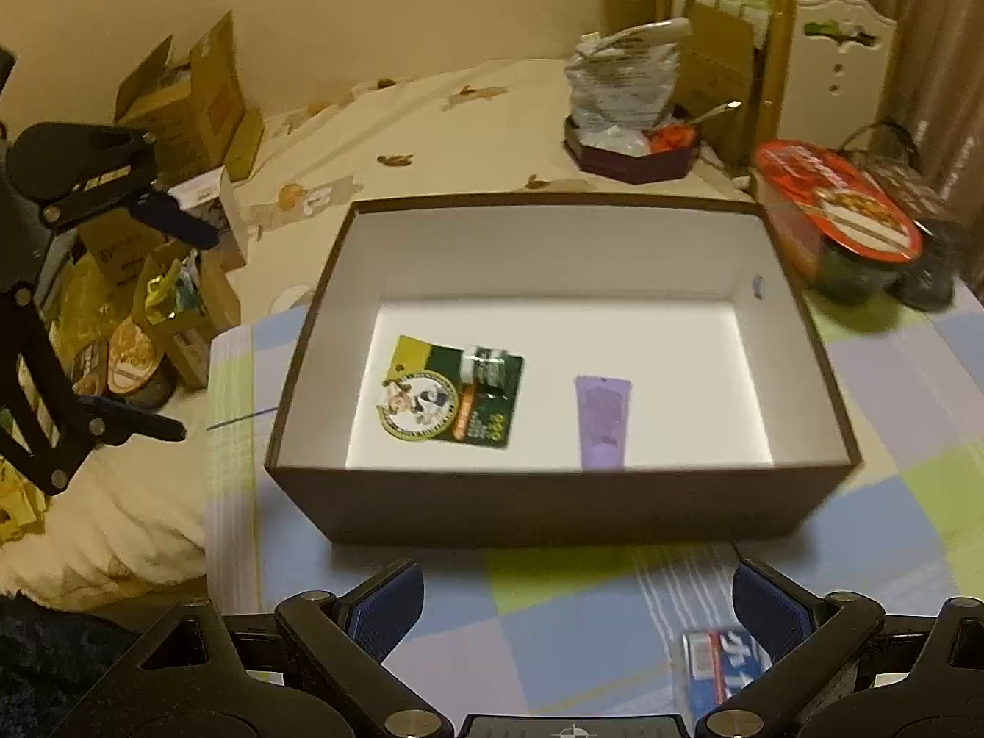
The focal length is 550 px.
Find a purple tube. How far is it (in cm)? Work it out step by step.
Position in the image: (605, 420)
Opposite edges: (578, 423), (627, 423)
Size in the image = 627 - 578 = 49 px
True size ~ 3.6 cm
Depth = focal length * true size / size in the image = 550 * 3.6 / 49 = 40.4 cm
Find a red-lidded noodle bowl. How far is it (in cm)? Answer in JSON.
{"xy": [840, 212], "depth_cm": 44.0}
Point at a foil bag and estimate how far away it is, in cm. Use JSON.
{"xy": [634, 131], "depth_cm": 106.6}
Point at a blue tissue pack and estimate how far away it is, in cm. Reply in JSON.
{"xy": [715, 672], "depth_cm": 28.3}
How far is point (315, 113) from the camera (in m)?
1.30
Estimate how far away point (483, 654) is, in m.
0.31
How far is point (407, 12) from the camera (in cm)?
119.2
